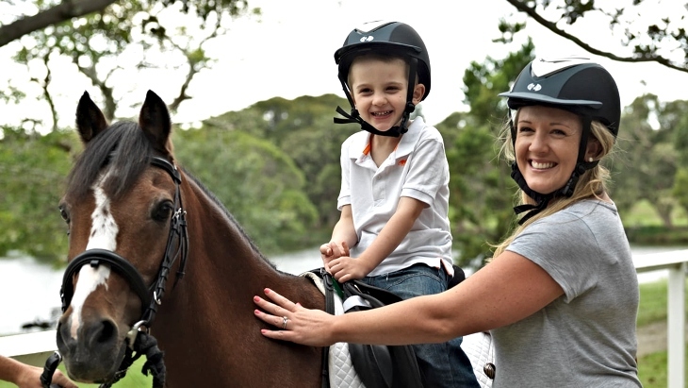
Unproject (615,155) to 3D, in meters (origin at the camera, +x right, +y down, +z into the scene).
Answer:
(0.93, -0.13, 2.46)

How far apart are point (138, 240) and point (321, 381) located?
89 cm

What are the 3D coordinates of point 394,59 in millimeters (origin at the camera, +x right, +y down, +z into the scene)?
(217, -580, 3078)

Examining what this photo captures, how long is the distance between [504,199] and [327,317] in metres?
16.4

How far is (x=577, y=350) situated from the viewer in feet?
7.04

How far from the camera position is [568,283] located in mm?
2084

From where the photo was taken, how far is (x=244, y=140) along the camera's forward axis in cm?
2058

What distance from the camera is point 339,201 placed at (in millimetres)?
3357

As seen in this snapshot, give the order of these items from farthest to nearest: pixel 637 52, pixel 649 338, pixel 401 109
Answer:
pixel 649 338, pixel 637 52, pixel 401 109

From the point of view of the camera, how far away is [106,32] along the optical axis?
29.6 feet

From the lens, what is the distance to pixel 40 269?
15.9 meters

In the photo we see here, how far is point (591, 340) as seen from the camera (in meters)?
2.15

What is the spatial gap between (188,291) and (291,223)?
17312 millimetres

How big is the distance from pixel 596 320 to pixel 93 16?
34.4ft

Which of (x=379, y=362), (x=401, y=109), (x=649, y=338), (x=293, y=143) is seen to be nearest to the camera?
(x=379, y=362)

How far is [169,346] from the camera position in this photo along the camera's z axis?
237 centimetres

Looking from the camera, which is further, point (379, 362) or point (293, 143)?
point (293, 143)

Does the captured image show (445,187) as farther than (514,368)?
Yes

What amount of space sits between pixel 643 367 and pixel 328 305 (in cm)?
612

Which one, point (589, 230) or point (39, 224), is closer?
point (589, 230)

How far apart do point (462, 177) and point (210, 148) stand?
251 inches

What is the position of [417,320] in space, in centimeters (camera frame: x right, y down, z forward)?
(23, 39, 221)

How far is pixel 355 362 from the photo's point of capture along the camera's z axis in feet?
8.62
